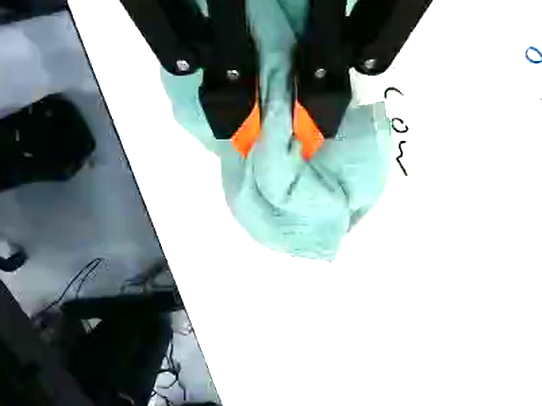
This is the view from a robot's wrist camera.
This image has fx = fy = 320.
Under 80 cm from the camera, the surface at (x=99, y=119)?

no

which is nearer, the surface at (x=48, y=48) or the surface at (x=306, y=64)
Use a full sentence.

Weighing the surface at (x=48, y=48) against the surface at (x=306, y=64) for camera distance, the nearer is the surface at (x=306, y=64).

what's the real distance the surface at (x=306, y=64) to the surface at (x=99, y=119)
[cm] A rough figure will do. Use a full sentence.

Measured in 3D, the distance from the surface at (x=306, y=64) to the surface at (x=99, y=119) is 114 cm.

